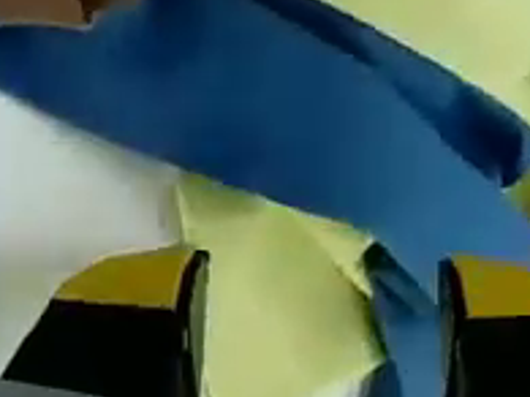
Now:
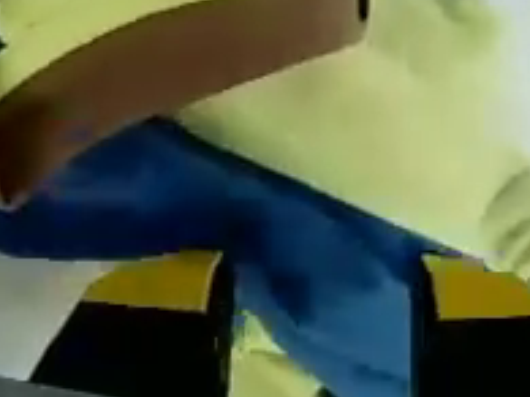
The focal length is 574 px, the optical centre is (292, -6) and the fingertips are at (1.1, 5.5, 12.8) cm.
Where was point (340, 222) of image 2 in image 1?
[389, 80]
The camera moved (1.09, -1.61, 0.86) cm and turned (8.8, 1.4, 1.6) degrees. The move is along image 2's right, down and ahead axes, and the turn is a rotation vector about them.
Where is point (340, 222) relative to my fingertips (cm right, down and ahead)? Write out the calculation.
Match in image 1: (389, 80)
Lens distortion: too large to triangulate
Depth ≈ 12.7 cm
Right of the camera ≈ 1.1 cm
Down from the camera ≈ 5.4 cm
Offset = (right, down, depth) − fingertips = (1.1, 5.4, 12.7) − (1.1, 5.5, 12.8) = (0.0, -0.1, -0.1) cm
Between the fingers? yes
